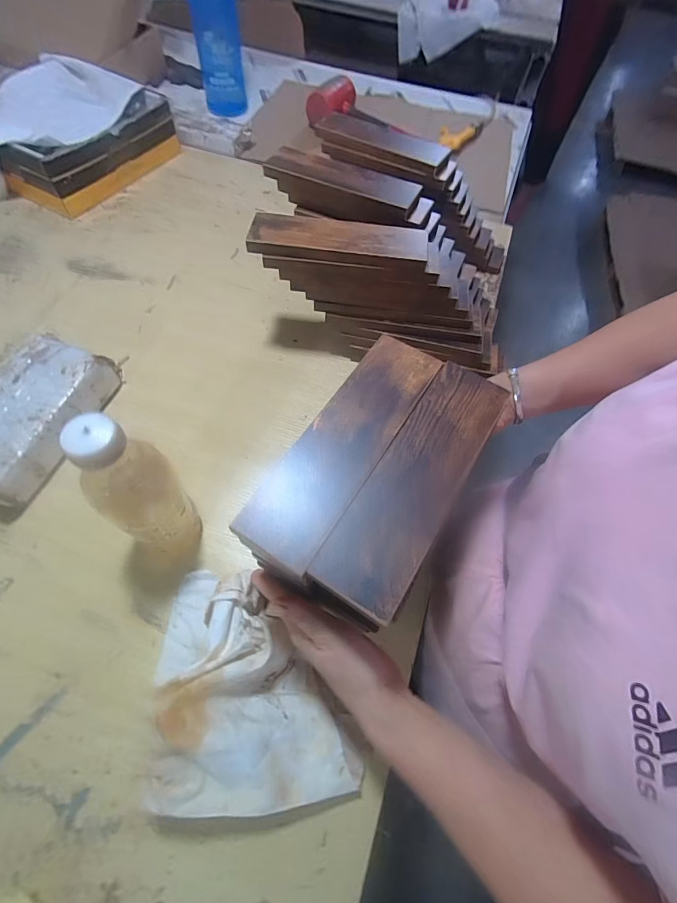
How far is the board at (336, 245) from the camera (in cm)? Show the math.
Edges: (248, 232), (428, 252)
Actual size ≈ 22.0 cm
Size in pixels = √((428 − 248)² + (252 − 232)²) = 181 px
Focal length ≈ 390 px
Depth = focal length × actual size / size in pixels = 390 × 22.0 / 181 = 47.4 cm
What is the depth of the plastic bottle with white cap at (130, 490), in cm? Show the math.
Edges: (61, 431), (200, 537)
Actual size ≈ 16.5 cm
Size in pixels = √((200 − 61)² + (537 − 431)²) = 175 px
Depth = focal length × actual size / size in pixels = 390 × 16.5 / 175 = 36.8 cm
